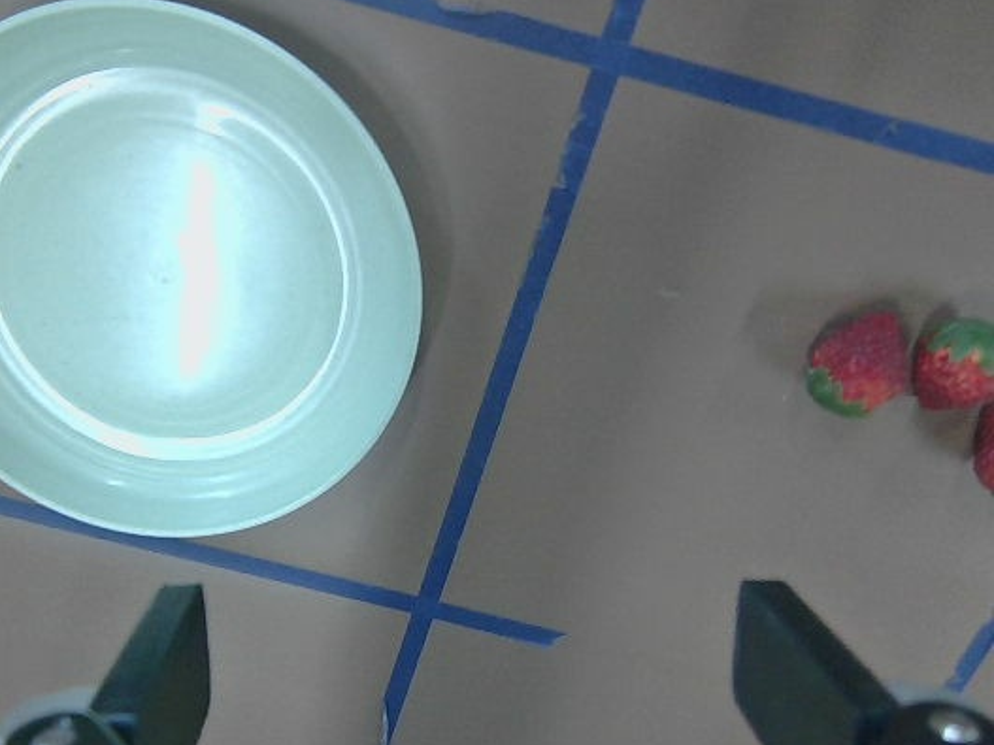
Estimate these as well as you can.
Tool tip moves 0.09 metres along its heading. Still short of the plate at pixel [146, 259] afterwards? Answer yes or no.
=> Yes.
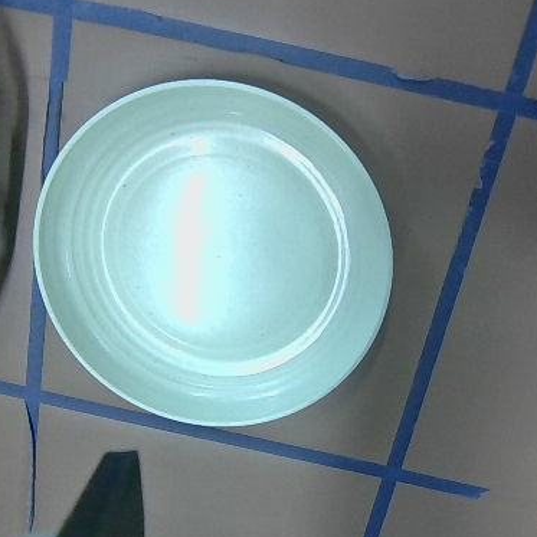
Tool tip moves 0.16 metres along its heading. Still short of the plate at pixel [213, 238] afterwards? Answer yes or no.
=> Yes.
